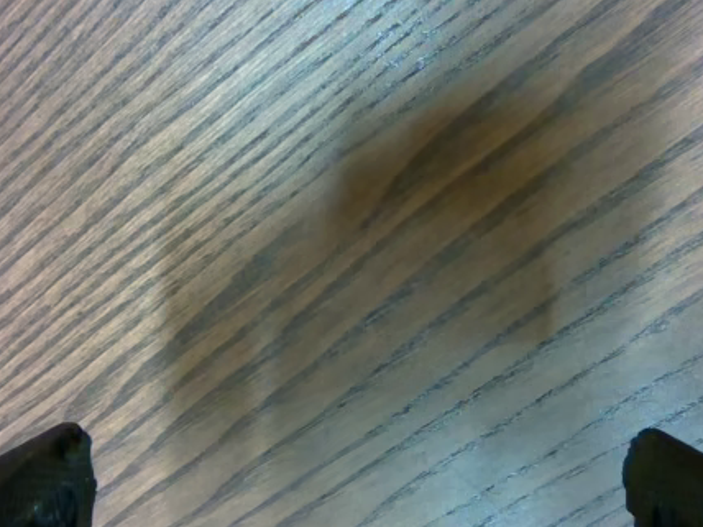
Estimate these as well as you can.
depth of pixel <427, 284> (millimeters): 119
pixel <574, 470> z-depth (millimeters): 126
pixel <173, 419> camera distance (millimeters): 139
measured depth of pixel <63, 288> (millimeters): 134
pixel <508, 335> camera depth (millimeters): 119
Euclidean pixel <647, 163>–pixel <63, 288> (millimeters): 137
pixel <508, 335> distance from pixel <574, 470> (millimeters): 38
